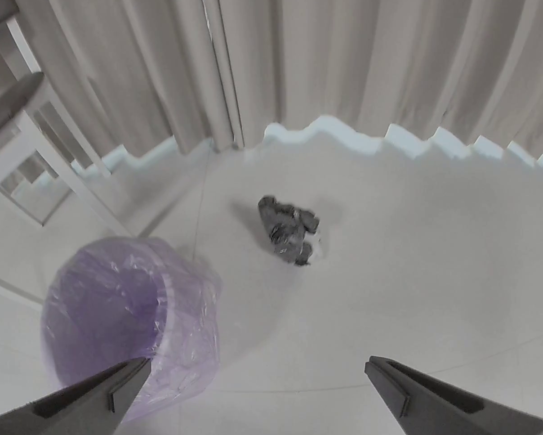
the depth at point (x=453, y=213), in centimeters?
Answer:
57.2 centimeters
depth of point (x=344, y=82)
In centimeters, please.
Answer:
63.7 centimeters
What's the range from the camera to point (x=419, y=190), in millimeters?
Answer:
621 millimeters
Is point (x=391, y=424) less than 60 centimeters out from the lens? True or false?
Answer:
true
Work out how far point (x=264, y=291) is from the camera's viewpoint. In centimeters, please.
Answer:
47.7 centimeters
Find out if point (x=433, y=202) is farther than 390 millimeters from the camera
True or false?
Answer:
true
